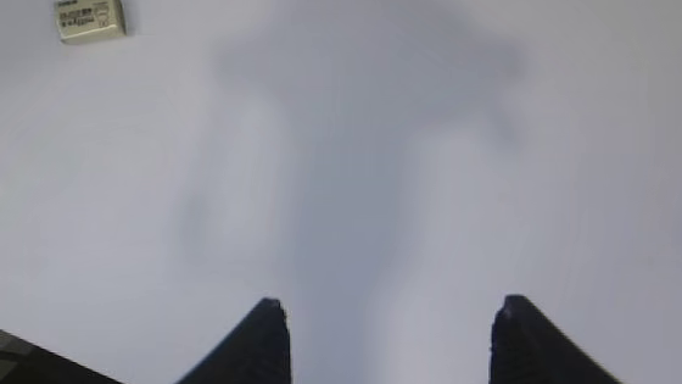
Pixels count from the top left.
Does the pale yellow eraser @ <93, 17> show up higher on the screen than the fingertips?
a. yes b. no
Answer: a
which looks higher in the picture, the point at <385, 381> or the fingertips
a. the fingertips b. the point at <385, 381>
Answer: a
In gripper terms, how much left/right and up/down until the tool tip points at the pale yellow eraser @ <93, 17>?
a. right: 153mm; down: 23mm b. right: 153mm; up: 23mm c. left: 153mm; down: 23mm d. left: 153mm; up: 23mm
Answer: d
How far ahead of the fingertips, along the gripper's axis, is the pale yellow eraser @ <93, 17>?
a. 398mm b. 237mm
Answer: b
